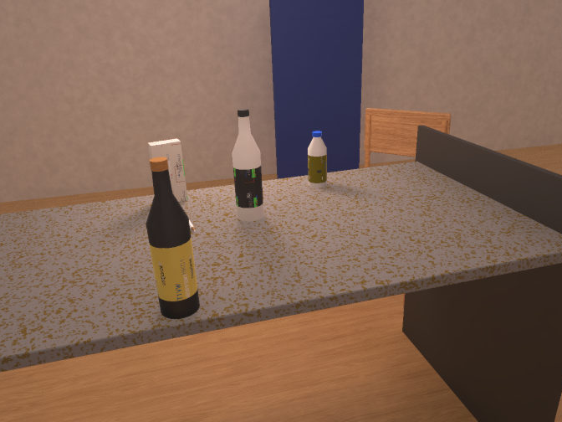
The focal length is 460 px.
1. Please tell me the depth of the bottle near (247, 172) as seen from the camera.
(A) 1.99 m
(B) 1.21 m
(B)
2. please estimate depth for pixel (171, 279)
(A) 2.95 m
(B) 1.56 m
(C) 5.58 m
(D) 0.83 m
(D)
3. From where the camera sits, does pixel (438, 377) lie nearer than pixel (376, 314)?
(A) No
(B) Yes
(B)
4. How much distance lies between the bottle near (247, 172) and pixel (160, 271), point to point?
(A) 0.13 m
(B) 0.46 m
(C) 0.25 m
(B)
5. How far back from the lens is pixel (160, 271)?
(A) 2.12 m
(B) 0.82 m
(C) 1.32 m
(B)
